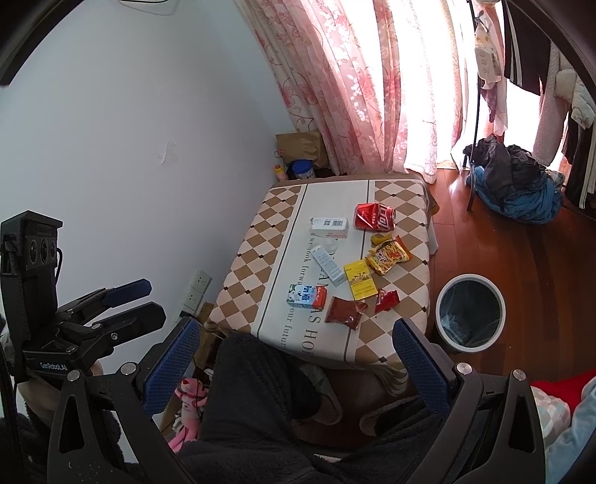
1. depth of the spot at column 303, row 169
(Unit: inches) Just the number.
53.7
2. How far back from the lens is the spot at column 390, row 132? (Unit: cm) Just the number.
100.9
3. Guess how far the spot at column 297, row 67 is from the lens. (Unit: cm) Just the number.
87.5
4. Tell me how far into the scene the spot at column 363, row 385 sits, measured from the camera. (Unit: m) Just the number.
0.745
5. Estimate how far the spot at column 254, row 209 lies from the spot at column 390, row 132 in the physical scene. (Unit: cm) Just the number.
86.8
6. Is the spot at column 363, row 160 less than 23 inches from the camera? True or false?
false
